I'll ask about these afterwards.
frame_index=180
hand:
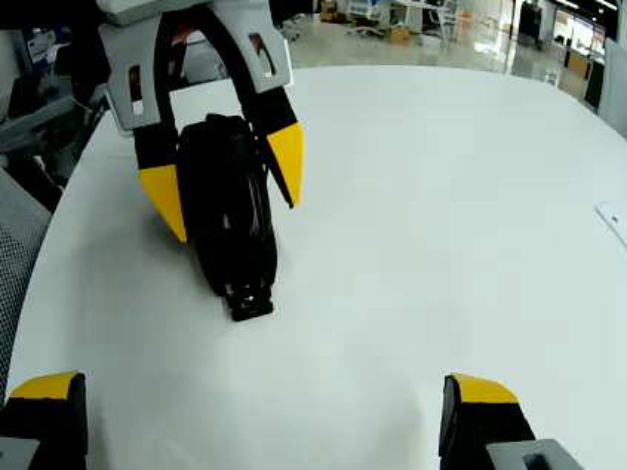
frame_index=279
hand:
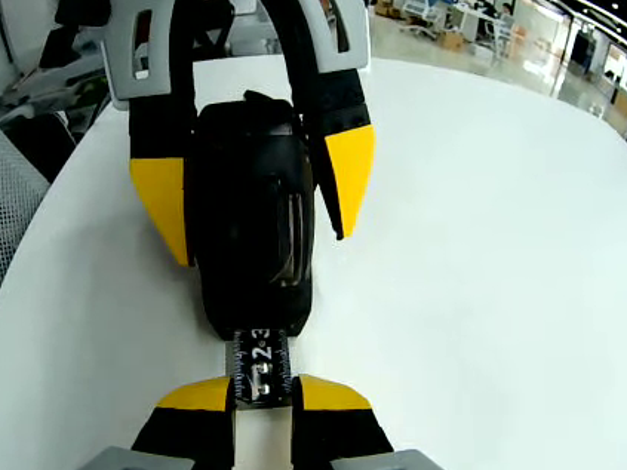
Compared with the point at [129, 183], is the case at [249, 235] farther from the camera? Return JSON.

{"value": false}

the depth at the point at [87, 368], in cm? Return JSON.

{"value_cm": 11.5}

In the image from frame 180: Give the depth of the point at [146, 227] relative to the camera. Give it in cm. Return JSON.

{"value_cm": 22.2}

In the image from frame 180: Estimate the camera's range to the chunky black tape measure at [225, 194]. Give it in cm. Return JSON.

{"value_cm": 14.8}

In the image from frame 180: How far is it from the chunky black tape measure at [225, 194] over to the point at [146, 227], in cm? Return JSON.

{"value_cm": 11.6}

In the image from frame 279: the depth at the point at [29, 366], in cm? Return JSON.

{"value_cm": 10.6}

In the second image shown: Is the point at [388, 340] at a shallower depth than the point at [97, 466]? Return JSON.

{"value": false}

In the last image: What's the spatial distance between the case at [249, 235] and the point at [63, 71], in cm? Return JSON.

{"value_cm": 120.5}

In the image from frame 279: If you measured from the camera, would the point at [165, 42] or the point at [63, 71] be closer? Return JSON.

{"value": "point at [165, 42]"}

